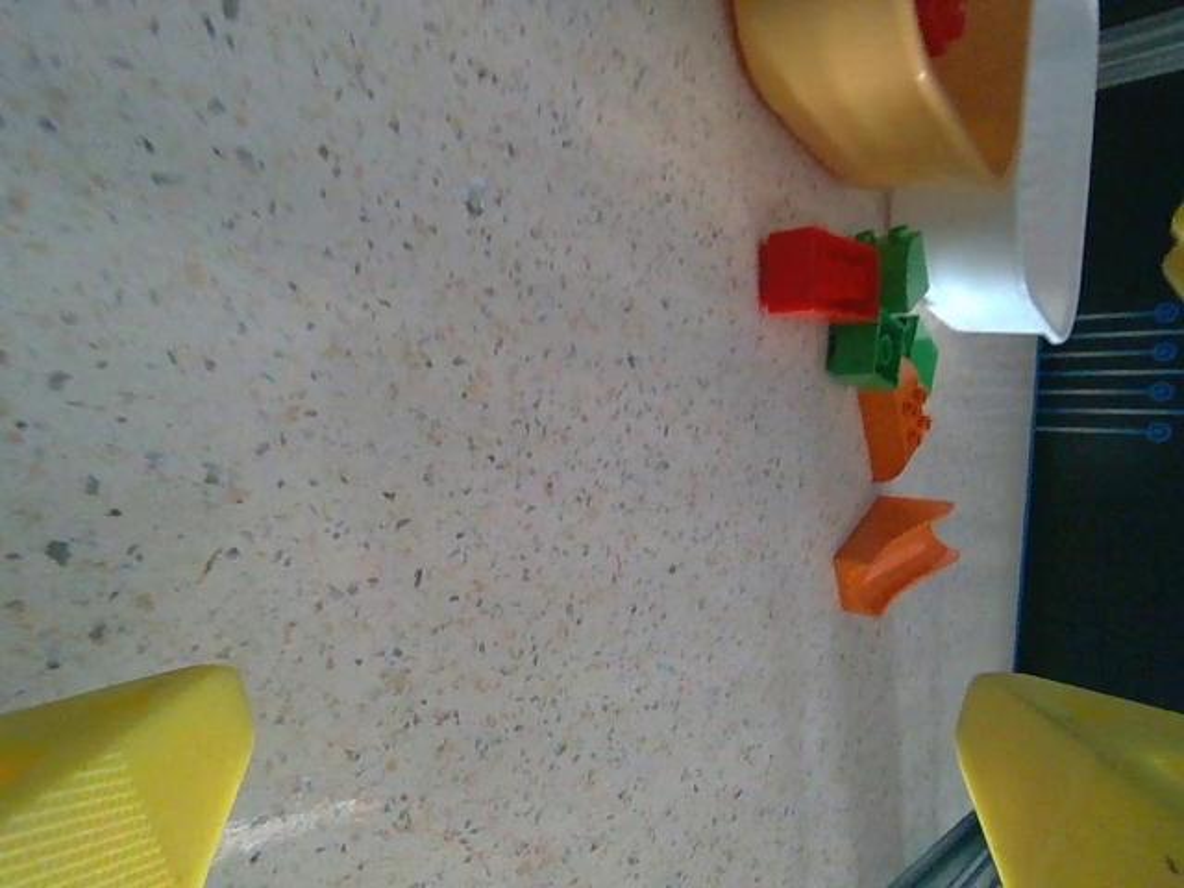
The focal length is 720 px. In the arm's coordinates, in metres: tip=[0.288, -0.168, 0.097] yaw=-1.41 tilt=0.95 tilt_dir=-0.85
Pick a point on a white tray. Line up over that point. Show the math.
White tray: at (1011, 241)
Where the gripper would land: (288, 601)
Offset right in the picture ≈ 0.308 m
Offset up in the picture ≈ 0.123 m
Picture right, in the arm's axes = (cos(yaw), sin(yaw)) = (cos(-1.41), sin(-1.41)) = (0.160, -0.987)
Picture up, in the arm's axes = (-sin(yaw), cos(yaw)) = (0.987, 0.160)
Move = offset right × picture right + offset up × picture up = 0.308 × (0.160, -0.987) + 0.123 × (0.987, 0.160) = (0.171, -0.284) m
New position = tip + move = (0.288, -0.168) + (0.171, -0.284) = (0.459, -0.452) m
Length of the move = √(0.171² + (-0.284)²) = 0.332 m
Lined up to begin with (within 0.02 m)? 0.332 ≥ 0.02, so no
